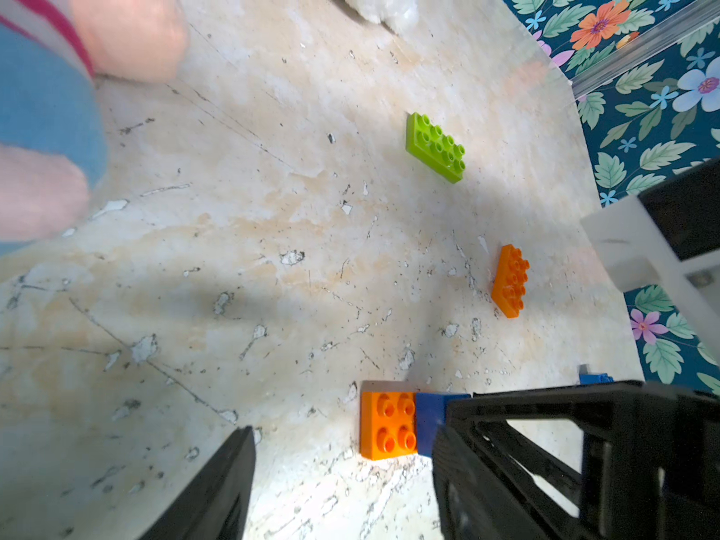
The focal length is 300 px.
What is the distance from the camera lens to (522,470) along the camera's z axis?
0.469ft

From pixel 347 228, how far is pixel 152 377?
0.125 meters

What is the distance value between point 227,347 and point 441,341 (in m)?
0.153

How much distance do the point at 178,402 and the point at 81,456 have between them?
3.1cm

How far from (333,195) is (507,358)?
21.2 cm

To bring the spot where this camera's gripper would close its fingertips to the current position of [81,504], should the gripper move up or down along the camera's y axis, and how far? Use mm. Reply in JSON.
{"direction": "down", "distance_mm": 22}

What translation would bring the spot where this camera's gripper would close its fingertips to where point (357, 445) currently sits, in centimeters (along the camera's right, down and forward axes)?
(0.2, 3.9, 7.0)

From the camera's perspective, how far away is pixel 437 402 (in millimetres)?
168

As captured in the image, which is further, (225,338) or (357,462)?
(357,462)

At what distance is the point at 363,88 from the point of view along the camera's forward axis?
0.763ft

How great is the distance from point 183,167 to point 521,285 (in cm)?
30.0

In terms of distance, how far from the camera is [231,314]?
0.138m

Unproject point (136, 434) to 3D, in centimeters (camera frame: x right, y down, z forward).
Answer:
(-8.4, 5.7, 10.8)

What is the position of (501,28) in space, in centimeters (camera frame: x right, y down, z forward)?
(21.7, -34.8, 47.5)

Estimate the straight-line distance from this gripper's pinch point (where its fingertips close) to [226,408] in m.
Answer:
0.065

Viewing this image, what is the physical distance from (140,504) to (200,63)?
0.188m

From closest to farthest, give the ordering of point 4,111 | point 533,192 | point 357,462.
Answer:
1. point 4,111
2. point 357,462
3. point 533,192

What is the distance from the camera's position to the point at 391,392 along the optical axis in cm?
17.3

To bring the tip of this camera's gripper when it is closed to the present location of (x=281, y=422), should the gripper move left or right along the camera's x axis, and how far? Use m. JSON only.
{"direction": "left", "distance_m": 0.034}

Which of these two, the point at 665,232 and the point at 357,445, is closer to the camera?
the point at 665,232

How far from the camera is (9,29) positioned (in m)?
0.063

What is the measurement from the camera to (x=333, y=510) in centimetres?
14.9

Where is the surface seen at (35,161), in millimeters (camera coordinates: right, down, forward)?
(-74, -23, 66)

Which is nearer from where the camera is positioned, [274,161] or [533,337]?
[274,161]

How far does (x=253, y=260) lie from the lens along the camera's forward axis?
0.150 meters

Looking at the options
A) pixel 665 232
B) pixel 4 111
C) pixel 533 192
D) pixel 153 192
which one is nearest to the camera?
pixel 4 111

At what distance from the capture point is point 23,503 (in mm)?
88
